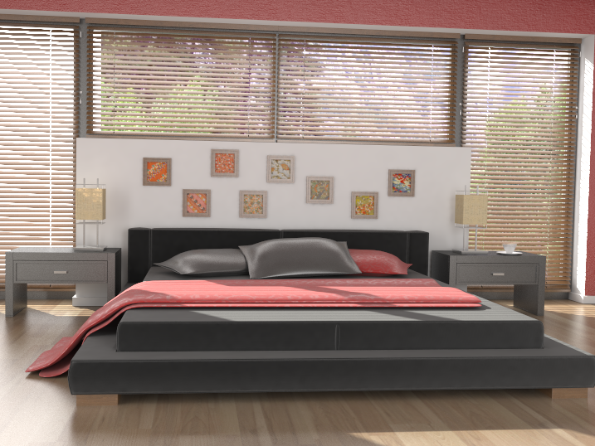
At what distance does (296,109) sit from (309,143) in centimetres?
41

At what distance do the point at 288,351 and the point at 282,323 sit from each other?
12 centimetres

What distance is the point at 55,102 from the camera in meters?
5.41

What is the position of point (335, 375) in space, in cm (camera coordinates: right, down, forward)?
(15, 62, 299)

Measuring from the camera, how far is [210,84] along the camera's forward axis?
555 centimetres

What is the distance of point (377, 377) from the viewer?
9.89ft

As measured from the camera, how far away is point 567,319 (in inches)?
201

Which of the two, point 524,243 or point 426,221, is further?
point 524,243

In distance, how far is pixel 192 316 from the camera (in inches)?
126

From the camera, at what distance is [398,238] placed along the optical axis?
534 cm

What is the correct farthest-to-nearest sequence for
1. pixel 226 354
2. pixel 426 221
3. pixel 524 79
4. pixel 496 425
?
pixel 524 79, pixel 426 221, pixel 226 354, pixel 496 425

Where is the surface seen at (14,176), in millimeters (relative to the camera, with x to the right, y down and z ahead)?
(-2096, -341, 5402)

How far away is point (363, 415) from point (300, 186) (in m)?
2.76

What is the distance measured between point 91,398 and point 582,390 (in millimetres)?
2047

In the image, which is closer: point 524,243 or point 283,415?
point 283,415

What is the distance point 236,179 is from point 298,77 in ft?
3.18

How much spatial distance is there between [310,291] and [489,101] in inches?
116

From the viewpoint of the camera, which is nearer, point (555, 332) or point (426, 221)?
point (555, 332)

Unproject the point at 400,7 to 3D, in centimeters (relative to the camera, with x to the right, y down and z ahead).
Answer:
(77, -162, 554)

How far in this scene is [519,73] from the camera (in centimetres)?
587

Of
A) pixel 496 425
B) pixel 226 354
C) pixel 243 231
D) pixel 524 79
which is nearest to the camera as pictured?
pixel 496 425

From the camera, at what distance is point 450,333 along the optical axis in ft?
10.5

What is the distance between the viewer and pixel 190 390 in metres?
2.92
